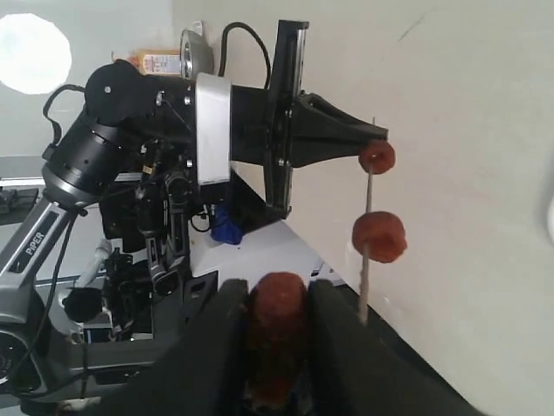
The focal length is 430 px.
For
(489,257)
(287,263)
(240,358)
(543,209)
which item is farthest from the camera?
(287,263)

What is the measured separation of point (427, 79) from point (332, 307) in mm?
418

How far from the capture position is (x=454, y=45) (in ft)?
1.372

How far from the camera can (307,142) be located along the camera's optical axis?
0.981 ft

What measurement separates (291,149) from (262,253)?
44.83 inches

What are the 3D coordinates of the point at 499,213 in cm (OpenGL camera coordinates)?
(19.8, -0.5, -38.7)

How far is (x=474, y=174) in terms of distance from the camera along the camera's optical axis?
410 mm

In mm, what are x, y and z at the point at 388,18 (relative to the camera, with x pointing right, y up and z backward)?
(133, 226, -509)

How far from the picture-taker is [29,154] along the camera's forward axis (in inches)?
80.25

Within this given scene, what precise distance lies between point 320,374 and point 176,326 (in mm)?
1455

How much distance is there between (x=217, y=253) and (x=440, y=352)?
3.221ft

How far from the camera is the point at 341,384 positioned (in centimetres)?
7.5

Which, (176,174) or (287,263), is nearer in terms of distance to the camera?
(176,174)

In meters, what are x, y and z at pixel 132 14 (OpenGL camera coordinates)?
(-0.651, 0.872, -1.924)

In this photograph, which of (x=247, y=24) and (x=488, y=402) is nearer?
(x=488, y=402)

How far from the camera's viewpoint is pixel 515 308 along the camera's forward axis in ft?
1.251

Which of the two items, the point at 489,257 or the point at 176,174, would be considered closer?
the point at 489,257

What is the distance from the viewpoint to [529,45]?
346mm

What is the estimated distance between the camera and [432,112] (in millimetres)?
453

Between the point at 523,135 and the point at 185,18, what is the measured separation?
1553 mm

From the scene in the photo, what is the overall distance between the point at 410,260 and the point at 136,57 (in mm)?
1246

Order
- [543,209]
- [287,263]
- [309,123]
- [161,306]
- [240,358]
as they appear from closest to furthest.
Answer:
[240,358]
[309,123]
[543,209]
[287,263]
[161,306]

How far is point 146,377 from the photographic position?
0.241ft
